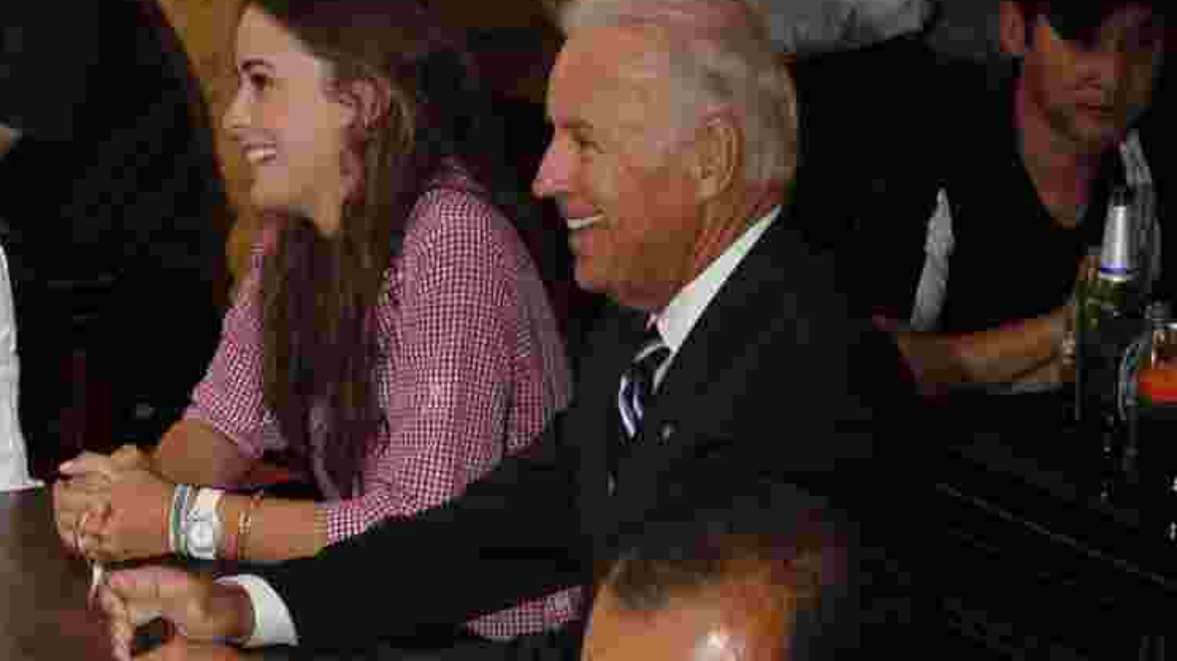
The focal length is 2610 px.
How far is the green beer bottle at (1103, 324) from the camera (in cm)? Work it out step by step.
Edge pixels: (1117, 185), (1102, 435)
Real size ≈ 34.9 cm
Size in pixels = √((1117 - 1102)² + (435 - 185)²) = 250 px
Depth = focal length · real size / size in pixels = 2610 · 34.9 / 250 = 364.4 cm
